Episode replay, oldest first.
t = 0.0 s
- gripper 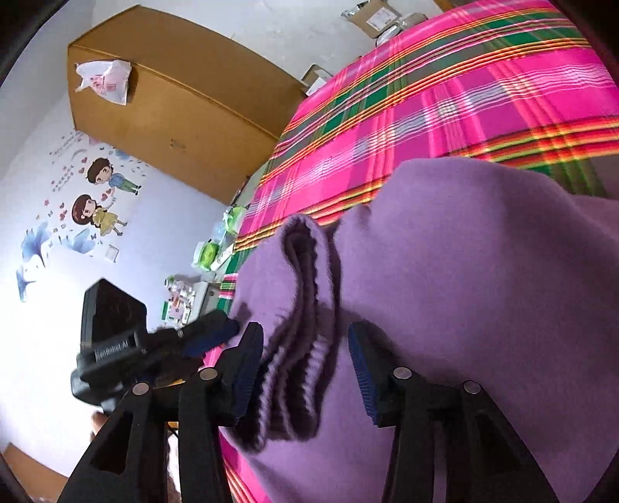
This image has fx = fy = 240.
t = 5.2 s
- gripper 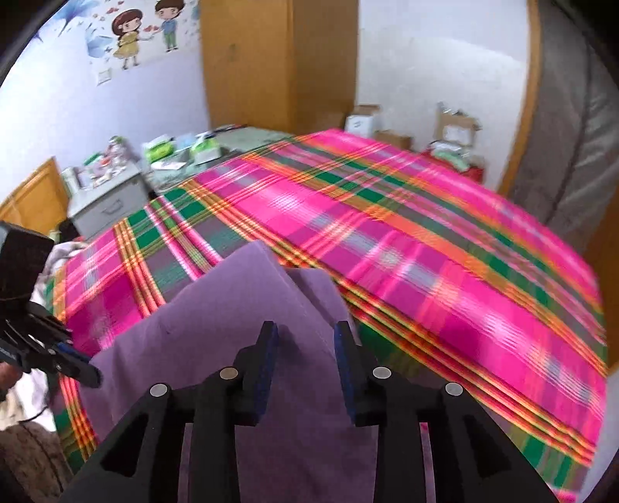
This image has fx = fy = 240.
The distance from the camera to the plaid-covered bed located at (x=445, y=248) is 25.3 cm.
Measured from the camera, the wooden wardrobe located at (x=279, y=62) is 76.6 cm away.
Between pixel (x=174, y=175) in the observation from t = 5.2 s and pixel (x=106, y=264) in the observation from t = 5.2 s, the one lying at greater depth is pixel (x=174, y=175) in the observation from t = 5.2 s.
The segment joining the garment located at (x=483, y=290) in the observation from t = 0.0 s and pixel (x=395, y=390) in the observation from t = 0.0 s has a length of 5.2 cm.
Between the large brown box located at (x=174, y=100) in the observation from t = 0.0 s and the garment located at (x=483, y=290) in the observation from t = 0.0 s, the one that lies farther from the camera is the large brown box.
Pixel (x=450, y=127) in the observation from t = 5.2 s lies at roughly 84.9 cm from the camera.
